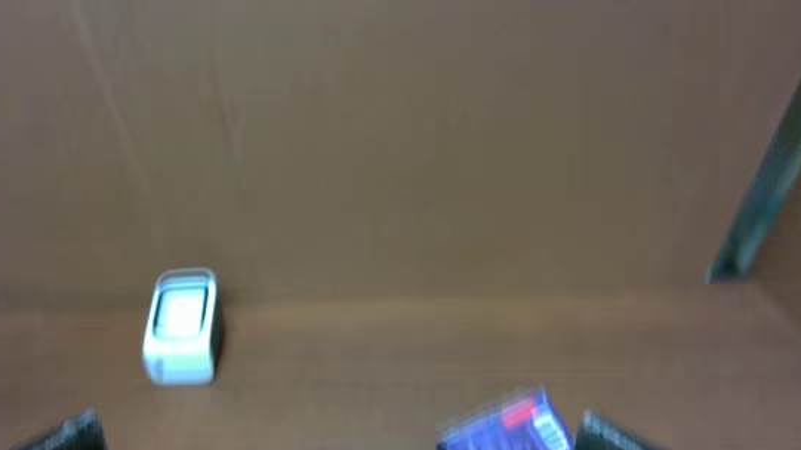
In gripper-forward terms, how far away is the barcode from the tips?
approximately 28.0 cm
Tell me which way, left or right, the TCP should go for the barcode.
right
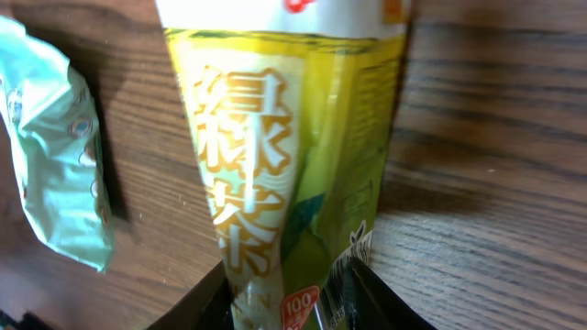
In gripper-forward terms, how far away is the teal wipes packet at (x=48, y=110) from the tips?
approximately 5.2 cm
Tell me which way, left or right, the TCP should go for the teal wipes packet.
left
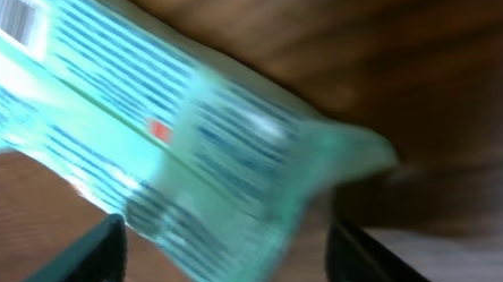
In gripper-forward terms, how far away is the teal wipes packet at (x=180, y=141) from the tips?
approximately 1.8 cm
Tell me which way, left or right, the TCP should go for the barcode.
left
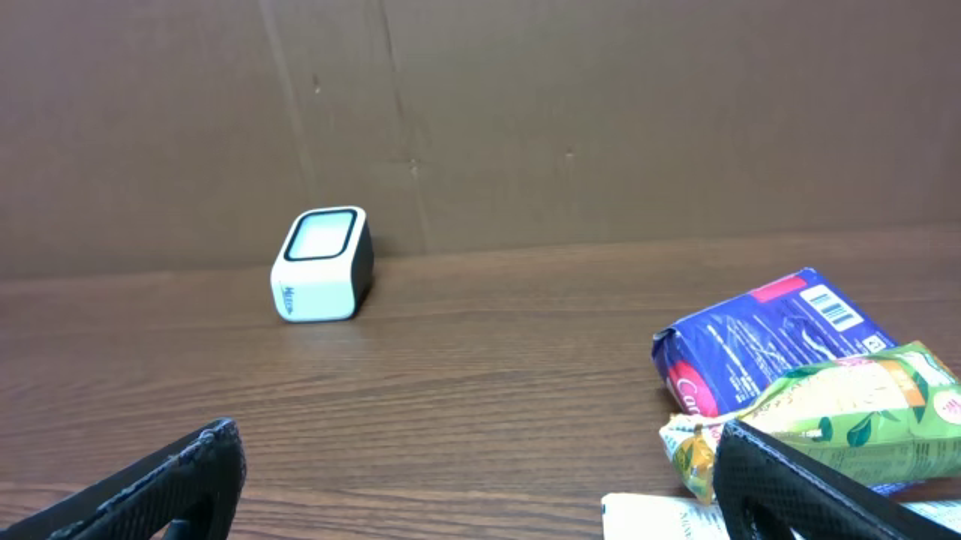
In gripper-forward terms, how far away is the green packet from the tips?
approximately 10.2 cm
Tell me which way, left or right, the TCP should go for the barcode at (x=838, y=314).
right
